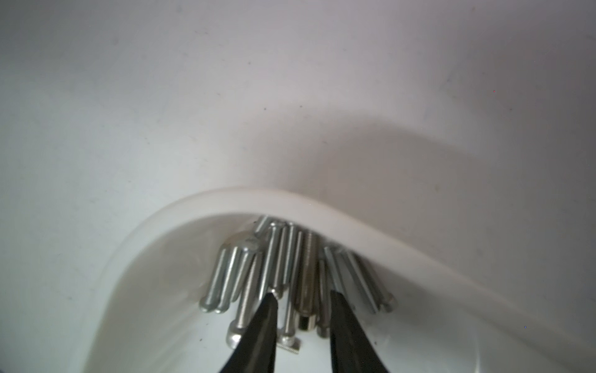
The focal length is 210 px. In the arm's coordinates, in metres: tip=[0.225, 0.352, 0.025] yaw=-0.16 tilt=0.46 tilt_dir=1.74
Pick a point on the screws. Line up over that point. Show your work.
Screws: at (280, 258)
Going straight down, the gripper lands at: (301, 295)
Offset right in the picture ≈ -0.011 m
Offset up in the picture ≈ 0.016 m
Picture right, in the arm's axes = (cos(yaw), sin(yaw)) = (cos(-0.16), sin(-0.16)) = (0.987, -0.159)
Picture up, in the arm's axes = (-sin(yaw), cos(yaw)) = (0.159, 0.987)
Move = offset right × picture right + offset up × picture up = -0.011 × (0.987, -0.159) + 0.016 × (0.159, 0.987) = (-0.008, 0.018) m
New position = tip + move = (0.225, 0.352) + (-0.008, 0.018) = (0.217, 0.370) m
Distance to move = √((-0.008)² + 0.018²) = 0.01970 m
Lined up already (within 0.02 m)? 0.01970 < 0.02, so yes
